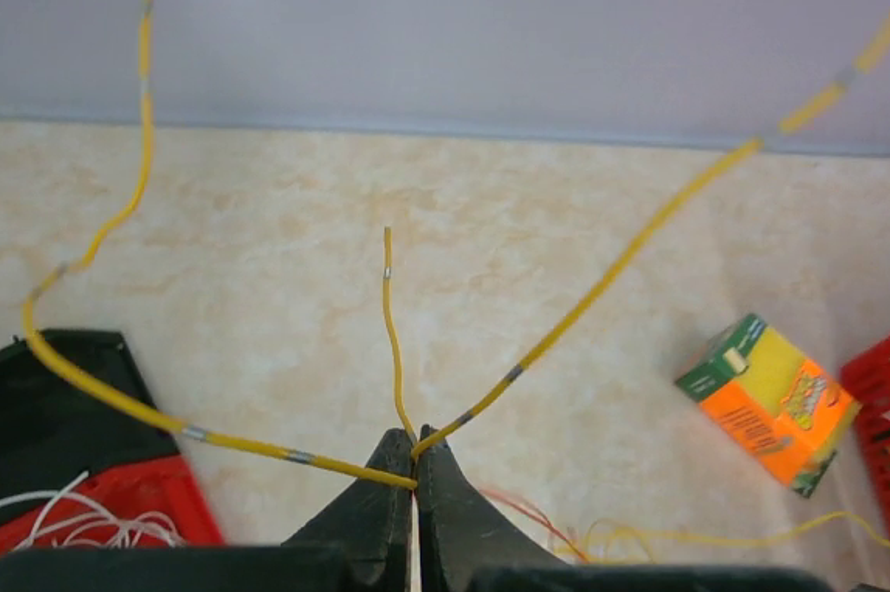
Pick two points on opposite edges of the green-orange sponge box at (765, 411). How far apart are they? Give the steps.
True size: about 9.6 cm
Edge pixels: (738, 442), (812, 360)
Apparent size = sqrt((812 - 738)^2 + (442 - 360)^2) = 110 px
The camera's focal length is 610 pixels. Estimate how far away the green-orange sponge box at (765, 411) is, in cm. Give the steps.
Depth = focal length * true size / apparent size = 610 * 9.6 / 110 = 53.2 cm
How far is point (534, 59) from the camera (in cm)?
58.6
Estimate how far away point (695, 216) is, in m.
0.662
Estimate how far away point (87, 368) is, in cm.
49.2
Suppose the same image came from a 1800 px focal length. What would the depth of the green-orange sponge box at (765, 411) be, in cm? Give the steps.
Depth = focal length * true size / apparent size = 1800 * 9.6 / 110 = 157.1 cm
